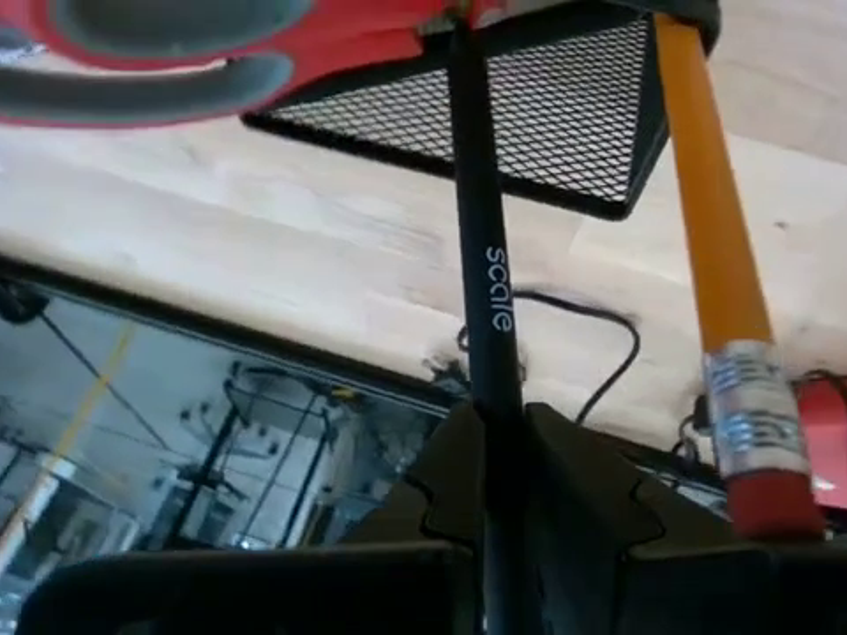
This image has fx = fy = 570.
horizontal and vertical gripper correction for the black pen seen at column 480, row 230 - Left by 0 cm; up by 3 cm
